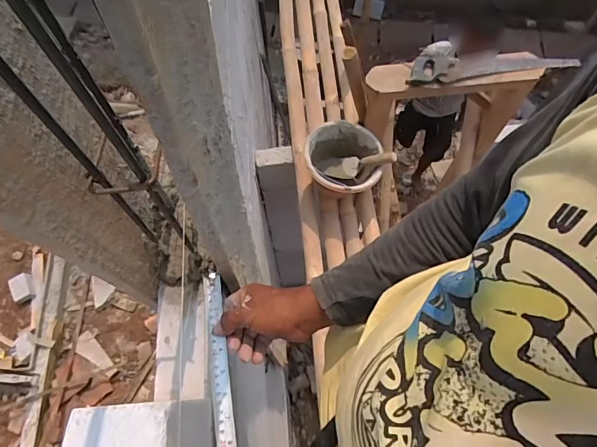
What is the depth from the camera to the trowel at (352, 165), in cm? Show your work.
Edge pixels: (317, 167), (397, 159)
True span parallel to the image plane ≈ 27.0 cm
Span in the image = √((397 - 317)² + (167 - 159)²) = 80 px
Focal length ≈ 410 px
Depth = focal length · true span / span in the image = 410 · 27.0 / 80 = 138.4 cm
